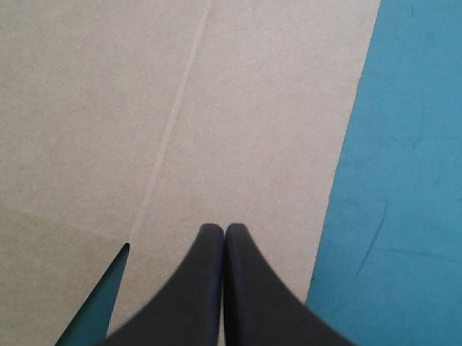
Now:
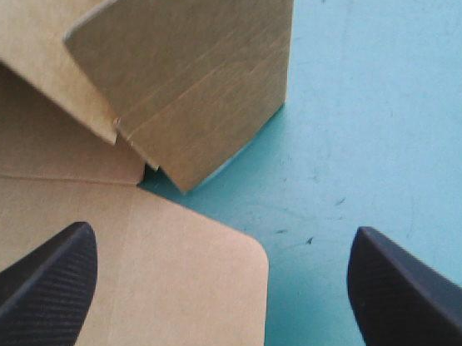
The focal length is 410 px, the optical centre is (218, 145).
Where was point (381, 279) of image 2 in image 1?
on the gripper
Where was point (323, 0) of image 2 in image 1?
out of view
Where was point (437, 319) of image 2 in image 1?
on the gripper
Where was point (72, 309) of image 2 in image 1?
on the gripper
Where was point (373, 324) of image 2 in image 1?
on the gripper
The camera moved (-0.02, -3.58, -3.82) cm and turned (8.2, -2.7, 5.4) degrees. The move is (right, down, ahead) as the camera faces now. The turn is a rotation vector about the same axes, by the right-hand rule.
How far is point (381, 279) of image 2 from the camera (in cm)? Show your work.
In image 1: it moves with the camera, so can't triangulate
Depth by eye ~ 10.1 cm
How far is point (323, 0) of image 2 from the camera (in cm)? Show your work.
In image 1: out of view, so can't triangulate
Depth by eye ~ 32.4 cm
